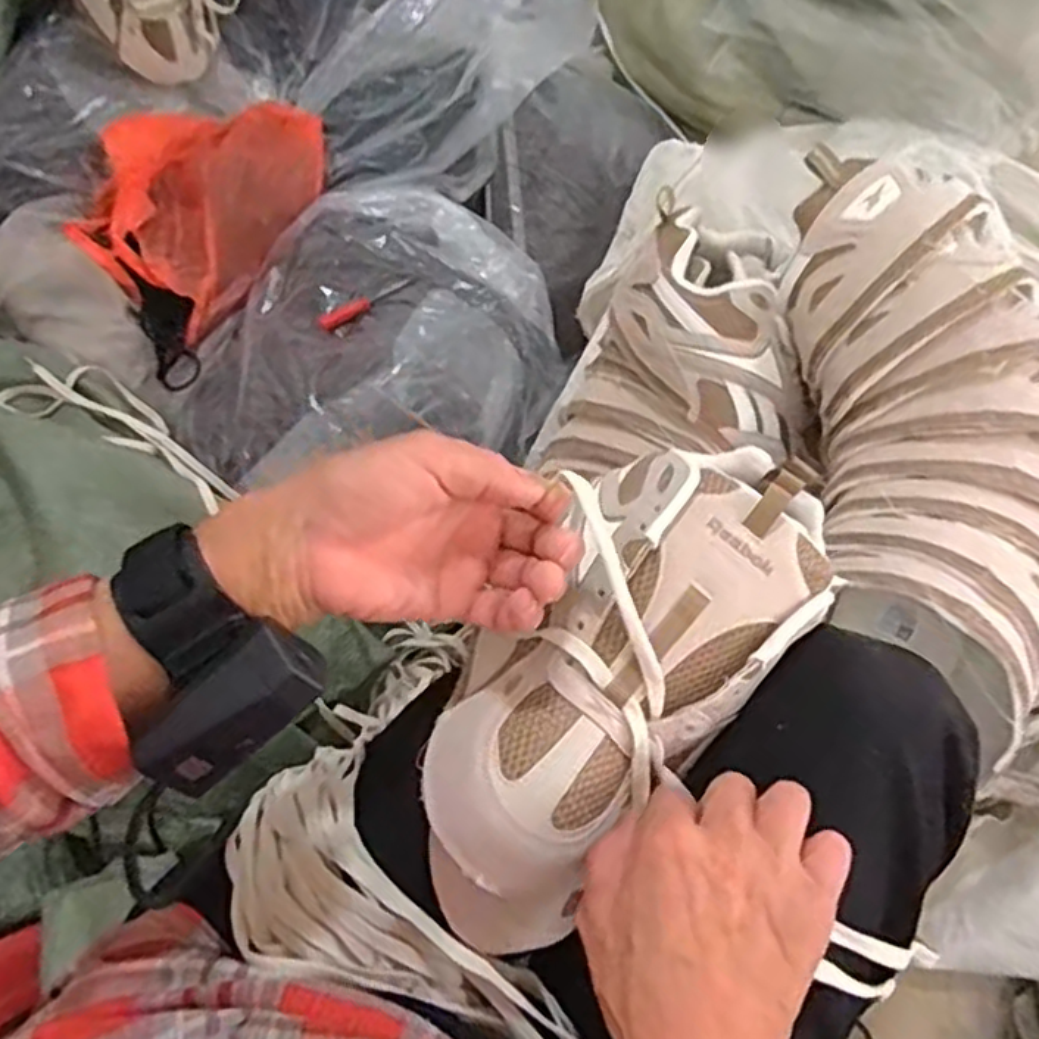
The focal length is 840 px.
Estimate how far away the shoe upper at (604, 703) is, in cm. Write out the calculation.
Endpoints: (792, 473), (441, 908)
Real size ≈ 24.9 cm
Apparent size = √((792 - 441)² + (908 - 473)²) = 559 px
Distance from the camera = focal length × real size / apparent size = 840 × 24.9 / 559 = 37.4 cm
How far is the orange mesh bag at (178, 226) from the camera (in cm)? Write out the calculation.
Endpoints: (315, 115), (147, 336)
Real size ≈ 27.9 cm
Apparent size = √((315 - 147)² + (336 - 115)²) = 278 px
Distance from the camera = focal length × real size / apparent size = 840 × 27.9 / 278 = 84.3 cm
